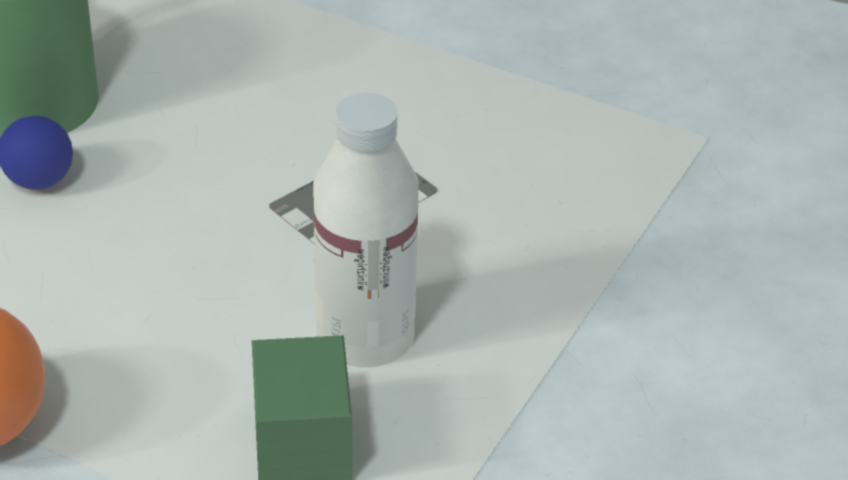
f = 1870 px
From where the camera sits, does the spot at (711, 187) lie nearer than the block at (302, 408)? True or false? False
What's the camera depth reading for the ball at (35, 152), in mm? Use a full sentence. The ball at (35, 152) appears at a camera distance of 1059 millimeters.
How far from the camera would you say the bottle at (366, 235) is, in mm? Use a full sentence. Measured from the camera, the bottle at (366, 235) is 925 millimeters away.
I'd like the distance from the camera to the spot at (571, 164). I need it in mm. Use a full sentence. The spot at (571, 164) is at a depth of 1118 millimeters.
